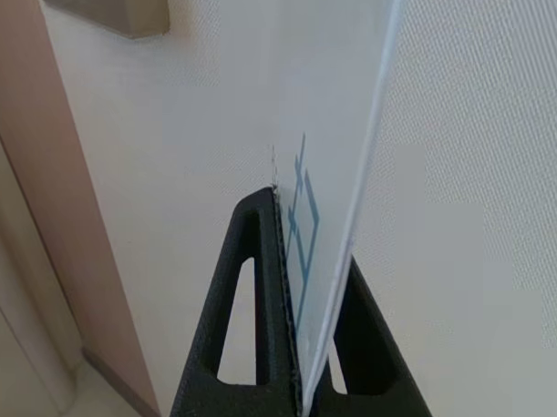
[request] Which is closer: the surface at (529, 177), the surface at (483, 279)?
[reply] The surface at (529, 177), it seems.
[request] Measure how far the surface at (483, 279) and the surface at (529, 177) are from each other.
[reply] roughly 58mm
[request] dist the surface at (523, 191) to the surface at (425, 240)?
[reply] Approximately 54mm.
